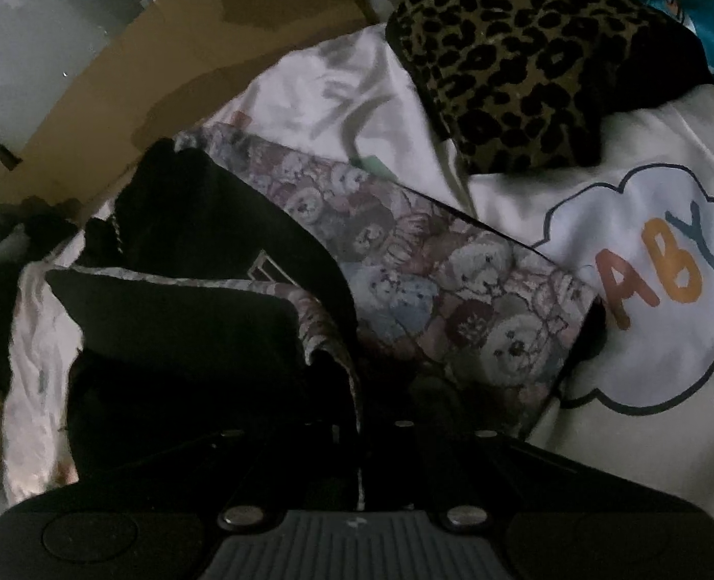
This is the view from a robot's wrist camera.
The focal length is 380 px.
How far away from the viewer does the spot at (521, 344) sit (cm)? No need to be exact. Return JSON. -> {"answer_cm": 16}
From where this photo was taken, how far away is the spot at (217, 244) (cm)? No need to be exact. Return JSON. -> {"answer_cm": 31}
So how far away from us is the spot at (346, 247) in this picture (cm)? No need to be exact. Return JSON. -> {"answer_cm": 24}
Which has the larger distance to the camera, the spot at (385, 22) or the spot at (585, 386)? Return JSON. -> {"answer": "spot at (385, 22)"}
